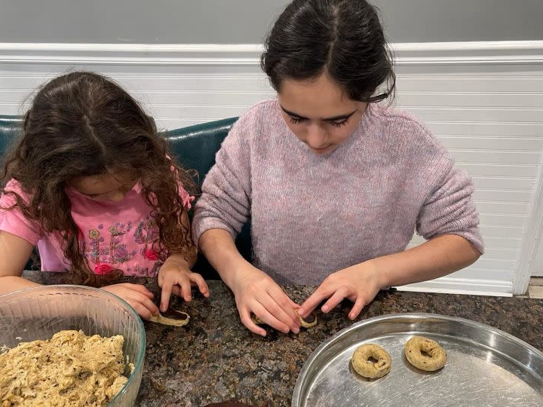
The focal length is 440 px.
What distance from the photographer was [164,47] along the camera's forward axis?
1781mm

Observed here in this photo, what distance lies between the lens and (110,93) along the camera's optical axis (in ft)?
2.78

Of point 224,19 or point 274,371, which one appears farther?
point 224,19

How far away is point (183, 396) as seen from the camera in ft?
2.10

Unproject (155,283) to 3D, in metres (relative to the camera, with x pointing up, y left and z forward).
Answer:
(-0.16, 0.23, 0.87)

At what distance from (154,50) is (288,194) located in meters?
1.10

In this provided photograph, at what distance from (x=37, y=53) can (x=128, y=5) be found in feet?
1.55

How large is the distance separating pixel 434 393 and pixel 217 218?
60 cm

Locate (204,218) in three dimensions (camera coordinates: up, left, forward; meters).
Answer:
(-0.04, 0.16, 1.04)

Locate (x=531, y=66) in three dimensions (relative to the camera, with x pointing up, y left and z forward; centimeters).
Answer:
(51, -97, 162)

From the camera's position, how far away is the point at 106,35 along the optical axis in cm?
180

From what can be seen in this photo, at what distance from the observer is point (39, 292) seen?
2.35 feet

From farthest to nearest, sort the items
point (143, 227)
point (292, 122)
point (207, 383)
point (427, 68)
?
point (427, 68) > point (143, 227) > point (292, 122) > point (207, 383)

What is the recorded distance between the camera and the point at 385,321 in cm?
74

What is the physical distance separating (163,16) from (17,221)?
3.64ft

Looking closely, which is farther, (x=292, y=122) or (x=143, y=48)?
(x=143, y=48)

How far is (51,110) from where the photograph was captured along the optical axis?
32.0 inches

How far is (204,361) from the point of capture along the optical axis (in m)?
0.69

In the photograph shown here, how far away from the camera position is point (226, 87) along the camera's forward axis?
184 cm

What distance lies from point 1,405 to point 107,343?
0.15m

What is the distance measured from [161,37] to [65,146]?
3.73 feet

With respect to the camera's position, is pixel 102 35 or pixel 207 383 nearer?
pixel 207 383

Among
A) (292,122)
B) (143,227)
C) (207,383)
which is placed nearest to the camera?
(207,383)
